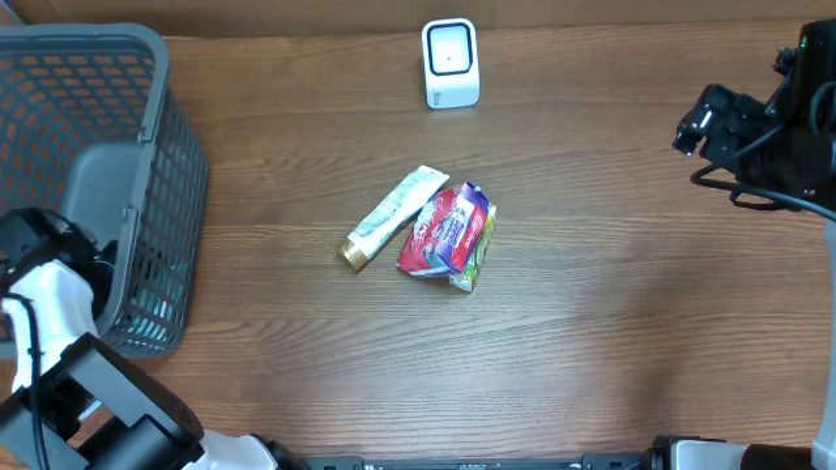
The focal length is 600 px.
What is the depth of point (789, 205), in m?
0.56
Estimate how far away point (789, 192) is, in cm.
54.9
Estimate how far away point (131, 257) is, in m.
0.78
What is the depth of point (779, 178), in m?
0.50
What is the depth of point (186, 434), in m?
0.47
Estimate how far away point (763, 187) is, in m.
0.55
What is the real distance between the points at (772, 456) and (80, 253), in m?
0.68
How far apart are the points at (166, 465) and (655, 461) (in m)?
0.53
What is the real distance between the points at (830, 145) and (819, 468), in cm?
21.7
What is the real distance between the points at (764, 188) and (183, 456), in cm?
55.8
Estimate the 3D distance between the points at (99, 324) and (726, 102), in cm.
77.1
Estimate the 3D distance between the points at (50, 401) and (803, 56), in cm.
63.2
